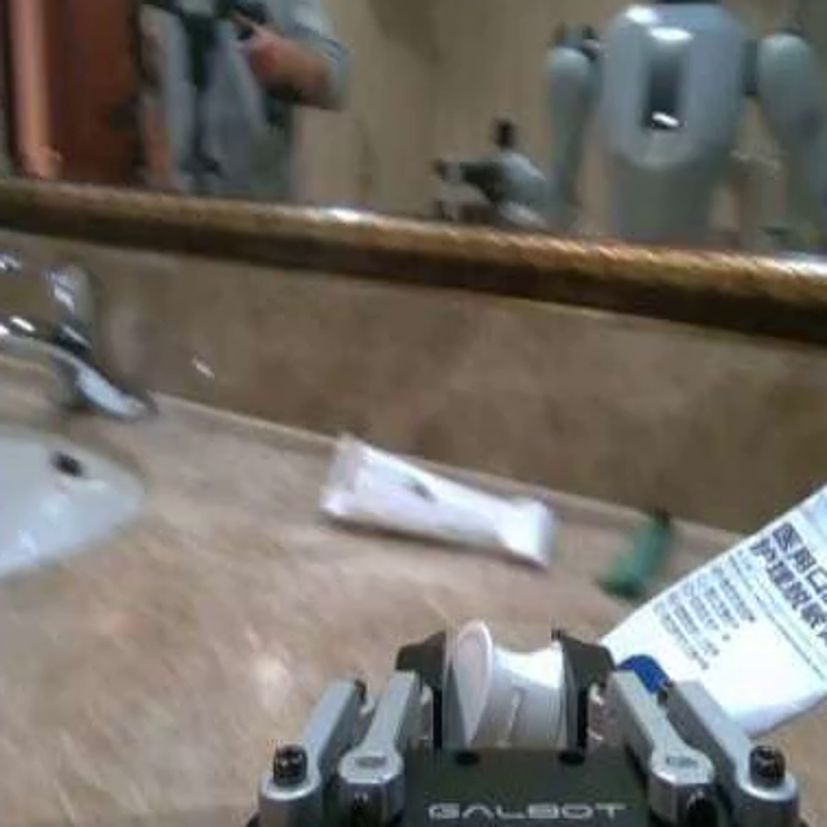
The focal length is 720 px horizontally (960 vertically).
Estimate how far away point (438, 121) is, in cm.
285.0
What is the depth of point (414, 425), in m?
0.706
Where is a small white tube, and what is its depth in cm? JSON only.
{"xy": [379, 491], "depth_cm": 55.3}
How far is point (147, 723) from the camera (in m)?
0.352
